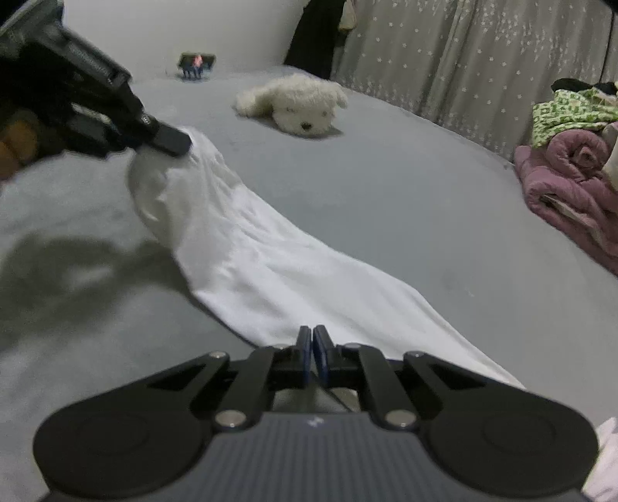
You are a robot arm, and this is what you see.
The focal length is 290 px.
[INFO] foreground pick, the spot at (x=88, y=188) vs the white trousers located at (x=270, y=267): white trousers located at (x=270, y=267)
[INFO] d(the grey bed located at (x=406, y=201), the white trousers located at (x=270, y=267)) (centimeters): 26.2
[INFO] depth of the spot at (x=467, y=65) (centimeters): 159.4
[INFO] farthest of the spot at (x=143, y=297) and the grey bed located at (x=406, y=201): grey bed located at (x=406, y=201)
